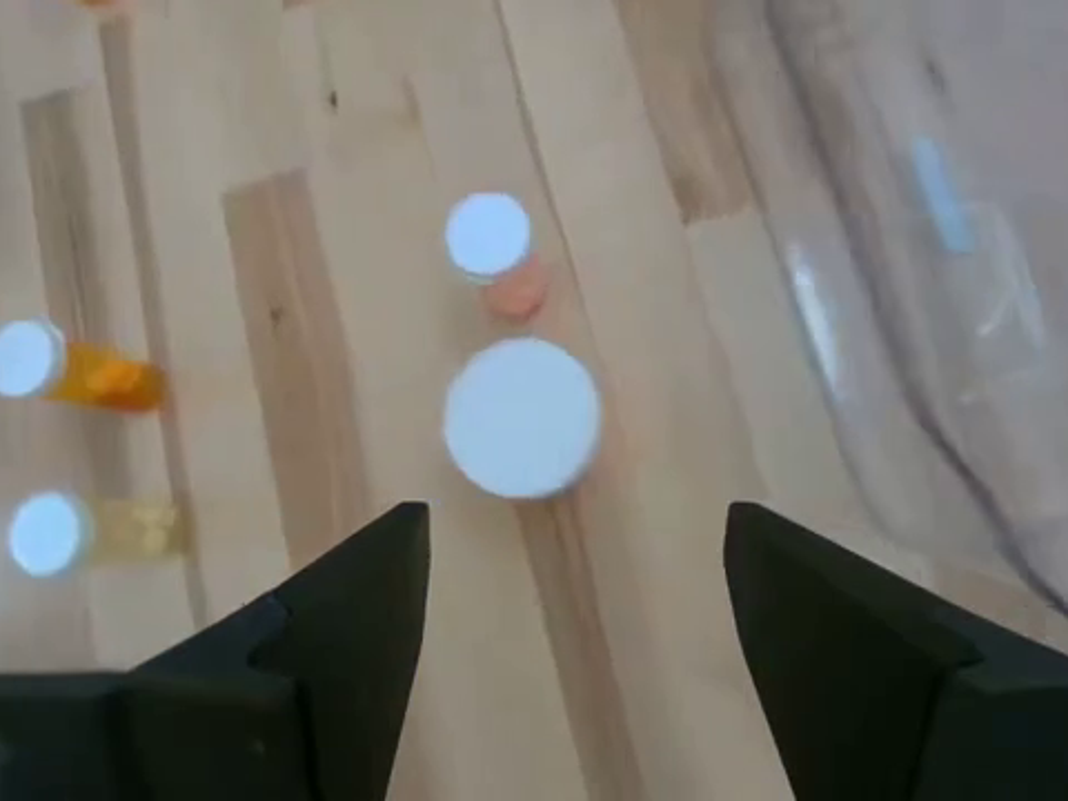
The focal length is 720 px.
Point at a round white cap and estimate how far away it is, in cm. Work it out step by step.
Location: (486, 230)
Edges: (488, 194), (488, 279)
Size in the image = 279 − 194 = 85 px
Real size ≈ 2.7 cm
Distance from the camera = focal length × real size / size in the image = 720 × 2.7 / 85 = 22.9 cm
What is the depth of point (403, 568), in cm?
8.9
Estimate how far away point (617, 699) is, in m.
0.255
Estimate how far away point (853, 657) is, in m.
0.071
